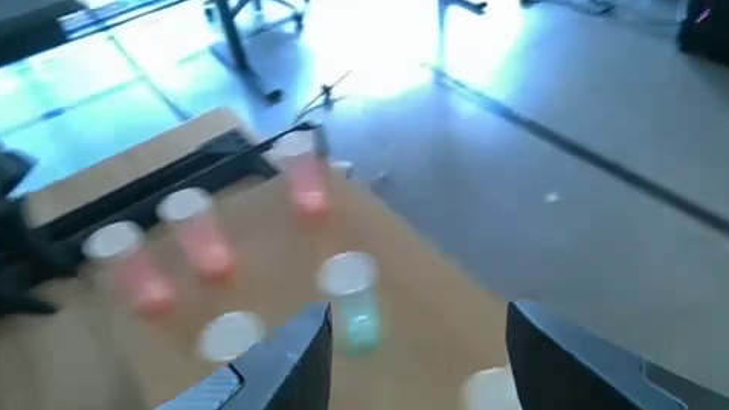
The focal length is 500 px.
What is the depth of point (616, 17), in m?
2.620
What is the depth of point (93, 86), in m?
2.716
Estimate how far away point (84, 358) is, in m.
0.473
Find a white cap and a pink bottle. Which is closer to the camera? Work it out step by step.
White cap: at (348, 272), depth ≈ 24.7 cm
Pink bottle: at (185, 211), depth ≈ 29.3 cm
Depths: 24.7 < 29.3
Closer to the camera: white cap
